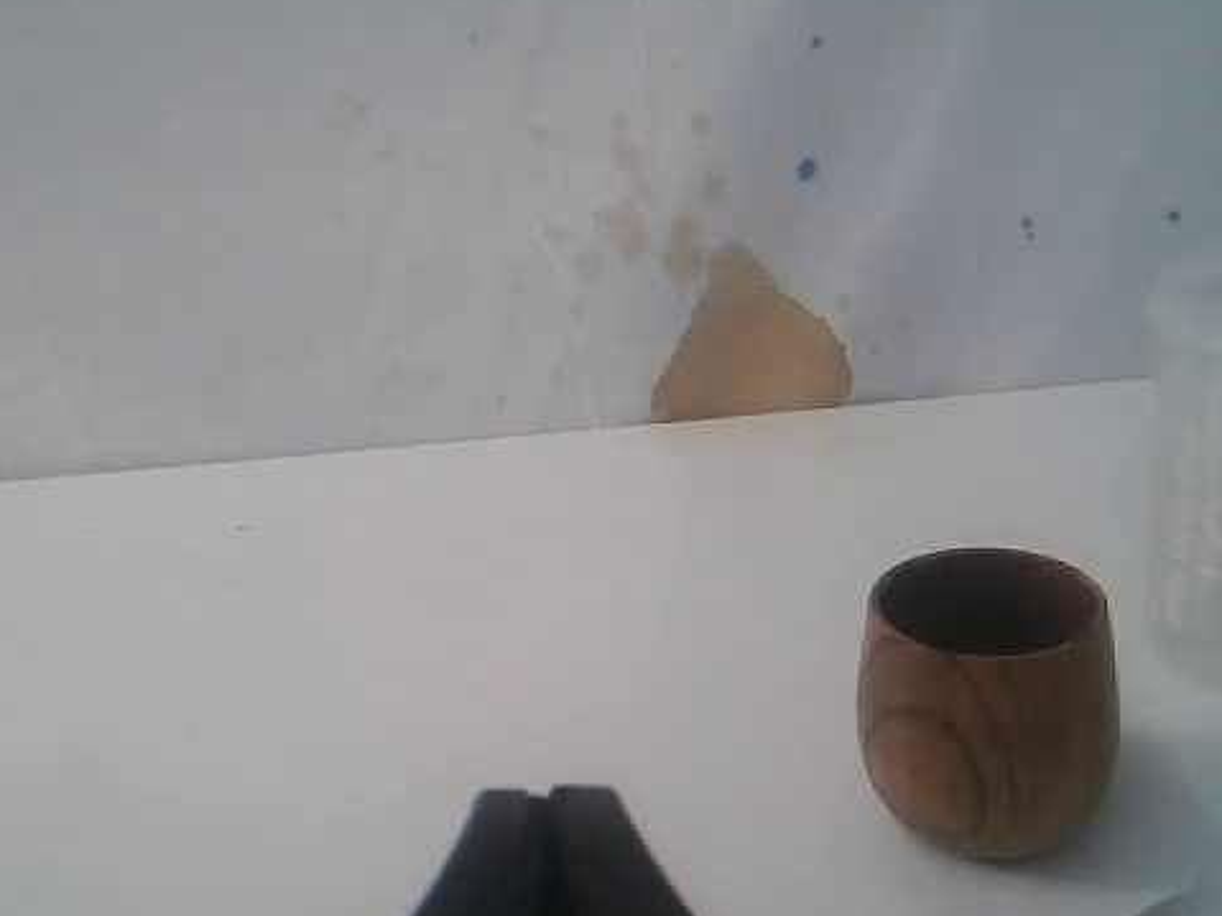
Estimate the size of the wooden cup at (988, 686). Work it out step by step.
Real size ≈ 9.5 cm
Edges: (988, 549), (988, 858)
Apparent size = 858 - 549 = 309 px
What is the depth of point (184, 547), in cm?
65.1
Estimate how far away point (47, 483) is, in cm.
76.1
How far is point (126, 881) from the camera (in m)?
0.42
